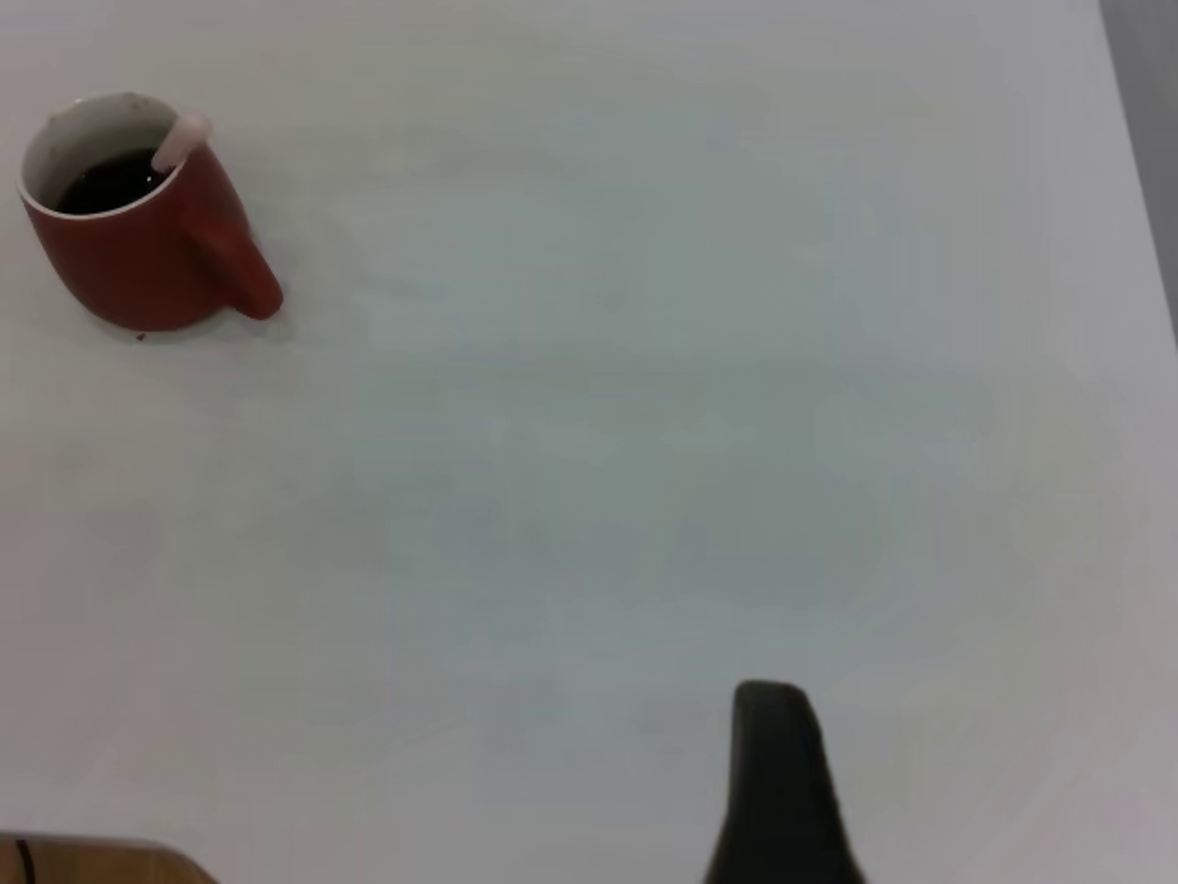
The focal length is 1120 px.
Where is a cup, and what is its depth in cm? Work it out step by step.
Location: (153, 266)
Edge pixels: (54, 268), (229, 181)
Apparent span = sqrt((229 - 54)^2 + (268 - 181)^2) = 195 px
True span: about 9.6 cm
Depth = focal length * true span / apparent span = 1120 * 9.6 / 195 = 55.1 cm
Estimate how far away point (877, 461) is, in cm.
54.0
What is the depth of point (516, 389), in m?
0.559
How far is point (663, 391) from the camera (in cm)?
55.9
